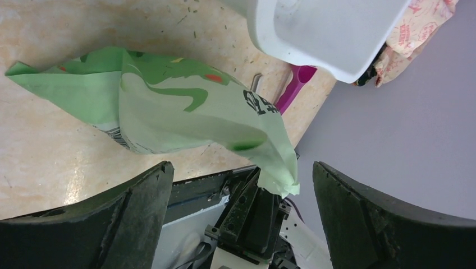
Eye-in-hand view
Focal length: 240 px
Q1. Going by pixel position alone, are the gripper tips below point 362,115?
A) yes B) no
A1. A

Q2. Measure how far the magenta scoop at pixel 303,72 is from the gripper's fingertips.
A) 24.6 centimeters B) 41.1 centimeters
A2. B

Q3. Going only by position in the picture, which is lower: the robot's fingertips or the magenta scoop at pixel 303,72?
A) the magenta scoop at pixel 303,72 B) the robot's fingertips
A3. B

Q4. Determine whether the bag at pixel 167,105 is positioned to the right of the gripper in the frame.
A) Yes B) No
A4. B

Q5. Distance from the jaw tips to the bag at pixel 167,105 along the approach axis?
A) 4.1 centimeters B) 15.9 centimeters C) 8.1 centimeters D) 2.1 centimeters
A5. A

